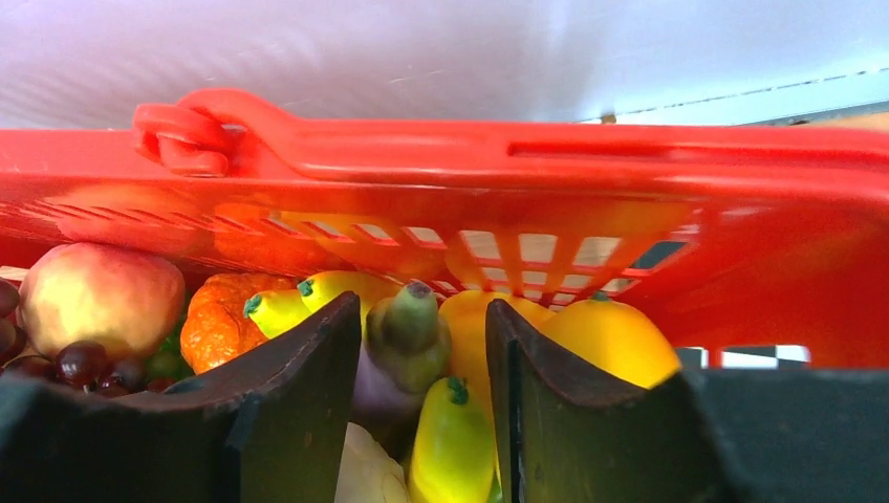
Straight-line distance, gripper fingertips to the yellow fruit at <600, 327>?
56 mm away.
